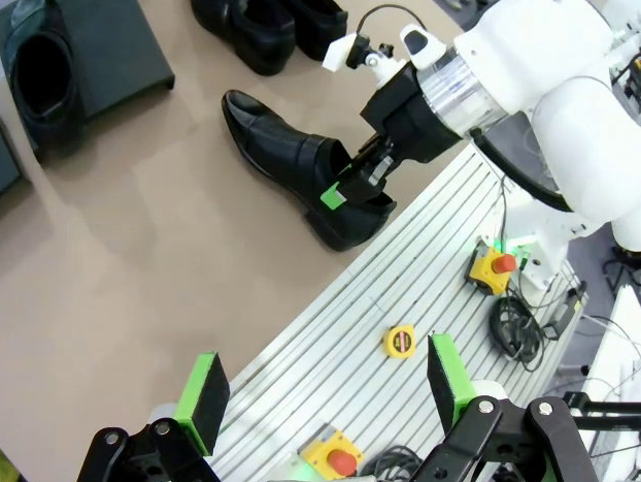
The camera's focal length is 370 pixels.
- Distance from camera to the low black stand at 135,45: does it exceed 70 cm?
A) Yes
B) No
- B) No
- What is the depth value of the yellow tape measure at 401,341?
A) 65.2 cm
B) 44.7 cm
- A) 65.2 cm
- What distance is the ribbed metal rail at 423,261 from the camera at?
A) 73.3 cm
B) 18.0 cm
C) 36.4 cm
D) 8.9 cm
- A) 73.3 cm
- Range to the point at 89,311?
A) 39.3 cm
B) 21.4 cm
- A) 39.3 cm
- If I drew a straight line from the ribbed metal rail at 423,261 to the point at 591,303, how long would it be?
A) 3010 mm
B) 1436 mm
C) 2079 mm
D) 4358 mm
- C) 2079 mm
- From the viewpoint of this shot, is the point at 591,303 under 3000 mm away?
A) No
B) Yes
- B) Yes
